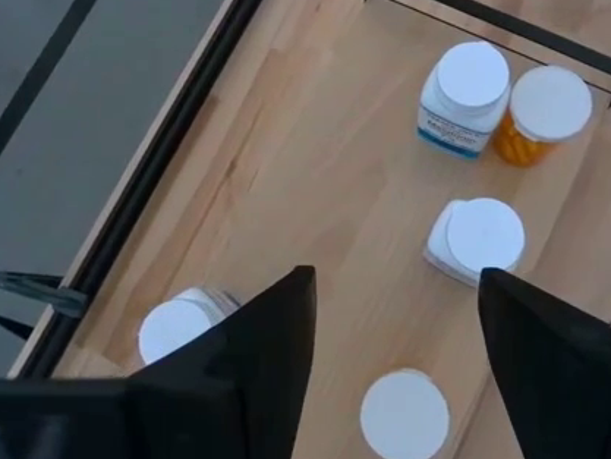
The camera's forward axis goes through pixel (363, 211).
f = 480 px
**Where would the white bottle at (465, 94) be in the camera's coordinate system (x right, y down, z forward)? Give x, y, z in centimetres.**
5.5, -6.3, 25.5

